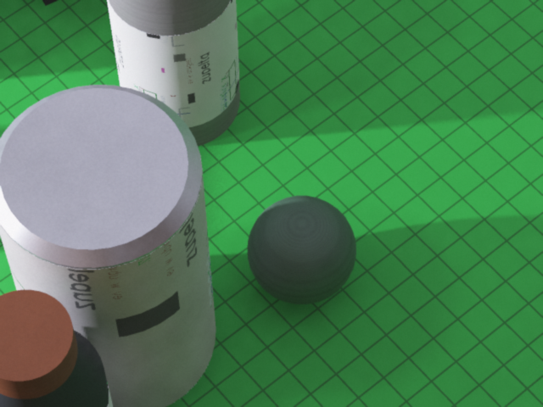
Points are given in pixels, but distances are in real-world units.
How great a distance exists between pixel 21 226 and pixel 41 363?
4.3cm

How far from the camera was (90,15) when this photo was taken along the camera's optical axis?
28.05 inches

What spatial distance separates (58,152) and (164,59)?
0.102 metres

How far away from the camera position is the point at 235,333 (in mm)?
640

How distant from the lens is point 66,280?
529mm

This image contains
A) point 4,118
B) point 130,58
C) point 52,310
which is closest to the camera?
point 52,310

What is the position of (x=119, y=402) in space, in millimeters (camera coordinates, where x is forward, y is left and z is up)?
(607, 53, -69)

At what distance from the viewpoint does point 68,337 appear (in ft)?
1.681

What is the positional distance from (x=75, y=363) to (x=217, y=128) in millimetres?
174

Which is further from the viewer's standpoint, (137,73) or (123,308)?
(137,73)

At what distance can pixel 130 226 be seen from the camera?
0.523 metres

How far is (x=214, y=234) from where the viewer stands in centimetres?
66.1

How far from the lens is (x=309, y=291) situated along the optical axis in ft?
2.036

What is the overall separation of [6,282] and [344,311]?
0.127 metres

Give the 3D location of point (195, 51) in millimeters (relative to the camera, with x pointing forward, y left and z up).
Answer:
(626, 27, 55)

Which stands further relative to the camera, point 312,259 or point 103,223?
point 312,259

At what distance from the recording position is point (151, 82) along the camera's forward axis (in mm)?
643

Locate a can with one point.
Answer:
(114,233)
